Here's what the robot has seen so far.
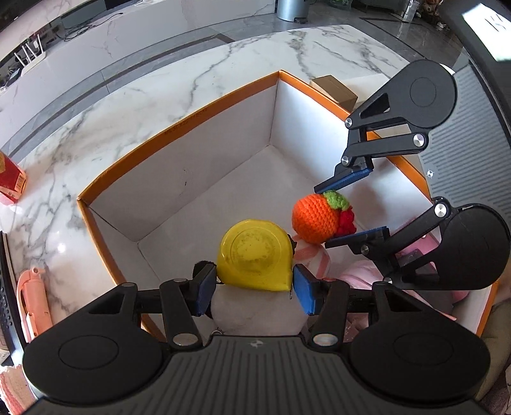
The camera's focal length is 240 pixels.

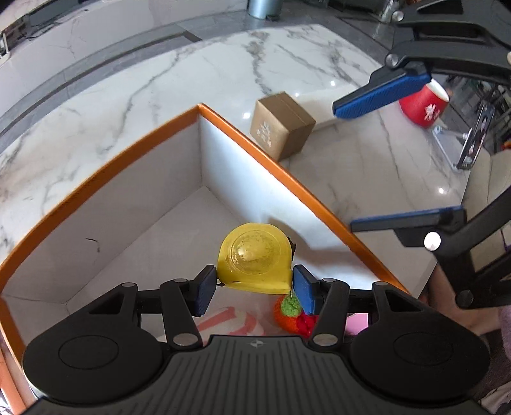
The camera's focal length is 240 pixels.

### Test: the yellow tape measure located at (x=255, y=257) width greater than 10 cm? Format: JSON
{"answer": false}

